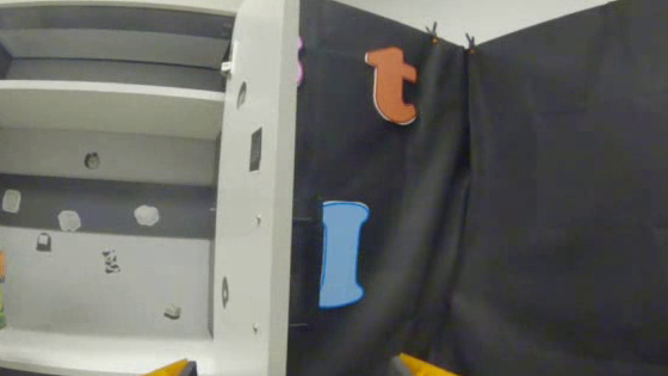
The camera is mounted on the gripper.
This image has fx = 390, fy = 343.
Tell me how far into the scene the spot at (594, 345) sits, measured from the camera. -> Approx. 73.4 cm.
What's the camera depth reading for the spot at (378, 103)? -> Approx. 107.7 cm.
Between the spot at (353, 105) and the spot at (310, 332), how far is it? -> Approx. 71.0 cm.
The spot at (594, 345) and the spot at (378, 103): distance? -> Approx. 96.6 cm.
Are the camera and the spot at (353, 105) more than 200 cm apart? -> No.
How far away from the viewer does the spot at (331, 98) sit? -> Approx. 100.3 cm.
